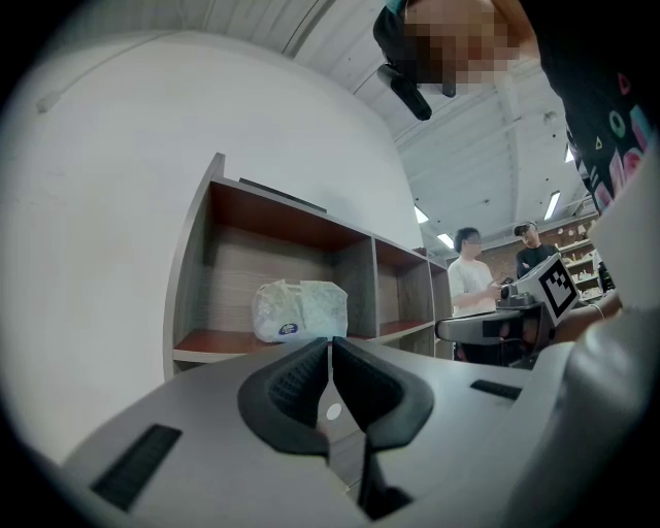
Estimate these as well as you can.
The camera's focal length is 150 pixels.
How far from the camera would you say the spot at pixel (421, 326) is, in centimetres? 37.6
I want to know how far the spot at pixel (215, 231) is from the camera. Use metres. 0.261
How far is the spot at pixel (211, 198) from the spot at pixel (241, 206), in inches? 1.9
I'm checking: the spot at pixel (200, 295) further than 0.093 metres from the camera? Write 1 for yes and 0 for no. 1
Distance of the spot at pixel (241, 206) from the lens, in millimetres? 217
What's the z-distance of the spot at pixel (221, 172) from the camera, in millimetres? 199
